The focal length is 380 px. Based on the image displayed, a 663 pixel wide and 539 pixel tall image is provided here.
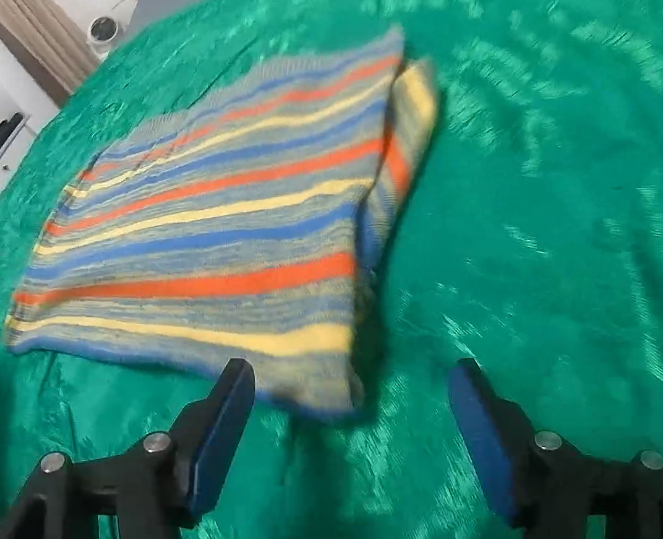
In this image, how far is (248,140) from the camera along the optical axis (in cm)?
24.0

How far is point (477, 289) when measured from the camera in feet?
0.44

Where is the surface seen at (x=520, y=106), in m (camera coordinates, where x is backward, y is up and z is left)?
(-0.167, 0.085, -0.098)

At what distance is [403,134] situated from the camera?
18.5cm

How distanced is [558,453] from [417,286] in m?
0.09

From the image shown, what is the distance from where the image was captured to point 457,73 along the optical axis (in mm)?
202

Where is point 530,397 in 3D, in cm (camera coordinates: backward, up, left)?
(-10.7, -4.2, -6.5)

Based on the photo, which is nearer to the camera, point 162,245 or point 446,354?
point 446,354

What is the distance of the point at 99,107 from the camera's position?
0.58 metres

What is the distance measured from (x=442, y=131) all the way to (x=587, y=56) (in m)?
0.11

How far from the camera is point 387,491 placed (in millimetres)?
114

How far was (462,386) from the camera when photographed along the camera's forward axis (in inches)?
3.80

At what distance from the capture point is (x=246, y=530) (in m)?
0.13

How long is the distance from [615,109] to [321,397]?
0.19 m

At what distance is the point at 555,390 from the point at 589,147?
111mm

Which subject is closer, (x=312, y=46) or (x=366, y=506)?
(x=366, y=506)

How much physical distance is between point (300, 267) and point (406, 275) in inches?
1.69

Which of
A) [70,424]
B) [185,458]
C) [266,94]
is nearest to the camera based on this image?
[185,458]

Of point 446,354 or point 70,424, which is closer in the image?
point 446,354

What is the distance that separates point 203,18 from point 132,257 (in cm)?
65.0

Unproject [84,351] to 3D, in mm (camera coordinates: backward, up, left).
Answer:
(-207, -54, 162)

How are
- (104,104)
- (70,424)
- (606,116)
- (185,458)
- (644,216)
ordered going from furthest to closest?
(104,104)
(70,424)
(606,116)
(644,216)
(185,458)

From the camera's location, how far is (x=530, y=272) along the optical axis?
0.421ft
